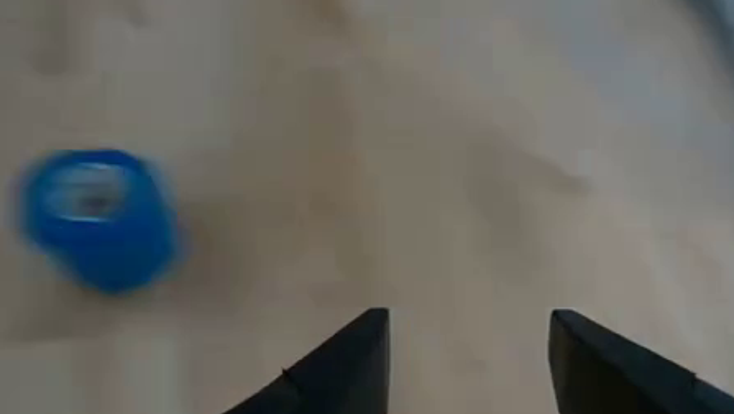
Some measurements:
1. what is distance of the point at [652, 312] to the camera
31.8 cm.
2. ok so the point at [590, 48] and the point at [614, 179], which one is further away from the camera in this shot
The point at [590, 48].
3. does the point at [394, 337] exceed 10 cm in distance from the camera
Yes.
